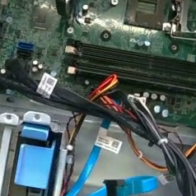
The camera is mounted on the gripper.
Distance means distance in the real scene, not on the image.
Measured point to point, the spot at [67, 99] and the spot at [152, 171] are 0.152 m apart.
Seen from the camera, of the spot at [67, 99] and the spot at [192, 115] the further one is the spot at [192, 115].
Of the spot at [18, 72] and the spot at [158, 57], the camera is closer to the spot at [18, 72].
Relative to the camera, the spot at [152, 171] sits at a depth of 0.373 m.
